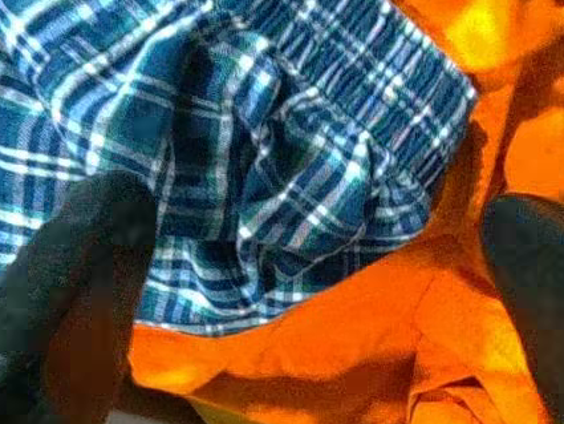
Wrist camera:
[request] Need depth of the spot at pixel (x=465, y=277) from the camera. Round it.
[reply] About 20 cm
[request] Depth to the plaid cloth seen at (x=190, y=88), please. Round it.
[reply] About 13 cm
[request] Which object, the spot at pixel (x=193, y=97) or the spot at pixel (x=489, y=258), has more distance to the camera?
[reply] The spot at pixel (x=193, y=97)
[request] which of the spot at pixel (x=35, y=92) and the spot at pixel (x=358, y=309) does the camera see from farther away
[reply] The spot at pixel (x=358, y=309)
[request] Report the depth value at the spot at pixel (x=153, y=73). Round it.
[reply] About 12 cm
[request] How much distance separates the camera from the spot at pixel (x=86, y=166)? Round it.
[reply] About 12 cm
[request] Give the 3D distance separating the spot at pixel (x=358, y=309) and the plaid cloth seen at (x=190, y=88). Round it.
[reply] About 12 cm
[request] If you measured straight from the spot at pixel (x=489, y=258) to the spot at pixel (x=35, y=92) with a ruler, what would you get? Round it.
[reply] About 11 cm
